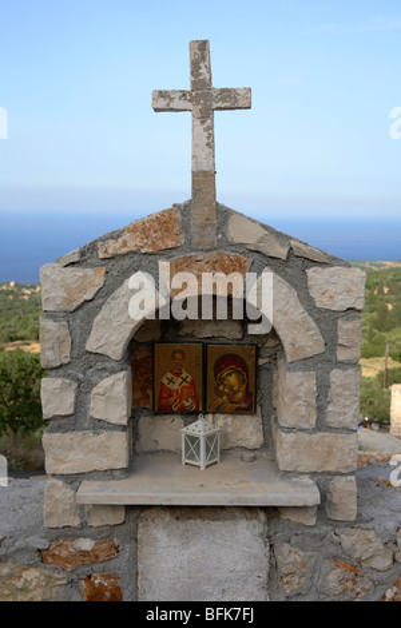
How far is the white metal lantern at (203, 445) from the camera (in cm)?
336.3
